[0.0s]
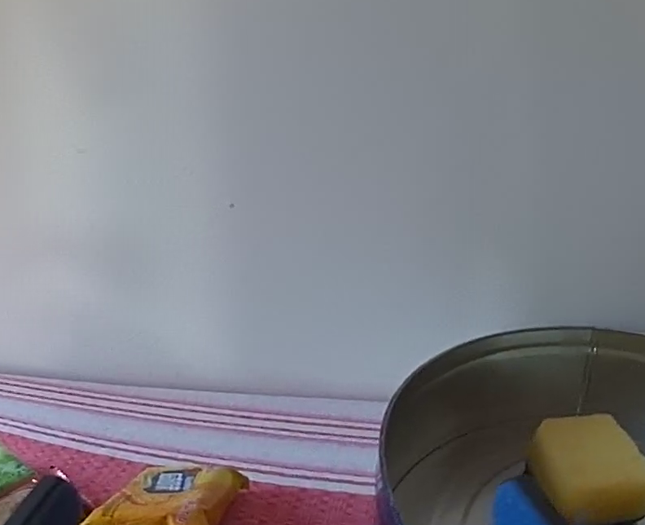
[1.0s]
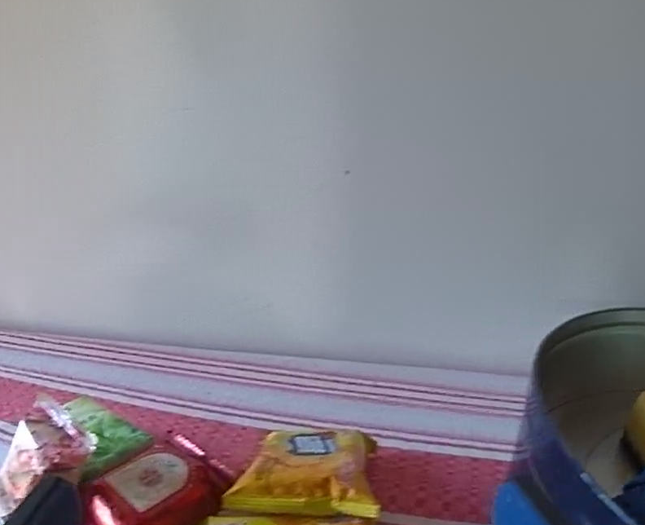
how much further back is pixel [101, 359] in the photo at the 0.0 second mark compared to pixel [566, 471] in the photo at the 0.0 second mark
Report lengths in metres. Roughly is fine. 0.18 metres
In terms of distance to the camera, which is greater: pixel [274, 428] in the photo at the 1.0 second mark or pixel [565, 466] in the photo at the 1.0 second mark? Pixel [274, 428] in the photo at the 1.0 second mark
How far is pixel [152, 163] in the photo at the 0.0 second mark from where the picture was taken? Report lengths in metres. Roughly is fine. 0.33 metres
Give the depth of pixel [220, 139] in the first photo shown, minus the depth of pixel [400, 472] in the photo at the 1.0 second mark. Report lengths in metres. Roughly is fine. 0.08 metres
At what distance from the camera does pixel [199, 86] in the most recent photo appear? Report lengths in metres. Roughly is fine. 0.34 metres
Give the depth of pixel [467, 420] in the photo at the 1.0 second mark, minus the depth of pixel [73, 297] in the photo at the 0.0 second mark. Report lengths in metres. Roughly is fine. -0.08 metres
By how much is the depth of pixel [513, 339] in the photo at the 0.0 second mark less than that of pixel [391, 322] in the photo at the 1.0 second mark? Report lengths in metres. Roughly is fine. 0.08 metres
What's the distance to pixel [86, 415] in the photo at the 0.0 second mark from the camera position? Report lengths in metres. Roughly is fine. 0.32 metres
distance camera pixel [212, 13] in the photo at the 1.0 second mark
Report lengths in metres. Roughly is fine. 0.32 metres
